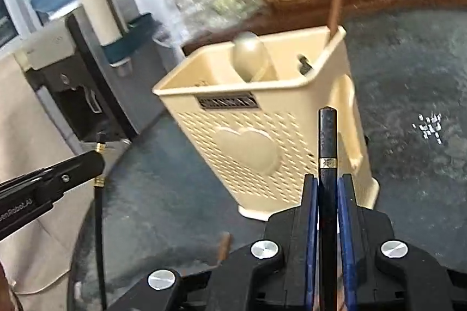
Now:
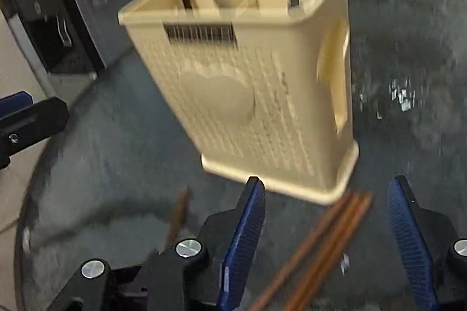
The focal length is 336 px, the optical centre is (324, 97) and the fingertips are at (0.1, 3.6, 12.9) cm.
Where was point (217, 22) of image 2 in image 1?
[240, 89]
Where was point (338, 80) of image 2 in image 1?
[348, 127]
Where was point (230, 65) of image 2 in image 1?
[256, 124]
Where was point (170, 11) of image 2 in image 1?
[197, 82]
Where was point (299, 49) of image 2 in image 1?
[312, 105]
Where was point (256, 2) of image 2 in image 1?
[272, 69]
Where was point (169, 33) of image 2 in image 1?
[200, 102]
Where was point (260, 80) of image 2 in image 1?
[282, 134]
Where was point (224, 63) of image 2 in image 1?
[250, 123]
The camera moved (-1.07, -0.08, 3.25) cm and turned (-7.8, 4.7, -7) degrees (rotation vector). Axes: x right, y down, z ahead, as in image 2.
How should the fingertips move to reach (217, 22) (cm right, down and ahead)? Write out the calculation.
Match in image 1: (240, 89)
Lens distortion: small
With the camera's turn undone = (240, 89) rotated by (7.8, -4.7, 7) degrees = (213, 30)
Shift in y = 30 − 22 = 8 px, too small to triangulate
Estimated depth ≈ 15.9 cm
Right of the camera ≈ -5.4 cm
Down from the camera ≈ -3.7 cm
Offset = (right, down, depth) − fingertips = (-5.4, -3.7, 15.9) − (0.1, 3.6, 12.9) = (-5.5, -7.3, 3.0) cm
If I closed now, would that point be between the fingertips? no
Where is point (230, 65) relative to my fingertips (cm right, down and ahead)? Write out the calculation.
Match in image 1: (256, 124)
Lens distortion: small
With the camera's turn undone = (256, 124) rotated by (7.8, -4.7, 7) degrees = (227, 68)
Shift in x = 227 − 230 = -3 px, too small to triangulate
Estimated depth ≈ 17.9 cm
Right of the camera ≈ -5.2 cm
Down from the camera ≈ -1.7 cm
Offset = (right, down, depth) − fingertips = (-5.2, -1.7, 17.9) − (0.1, 3.6, 12.9) = (-5.3, -5.3, 5.0) cm
If I closed now, would that point be between the fingertips? no
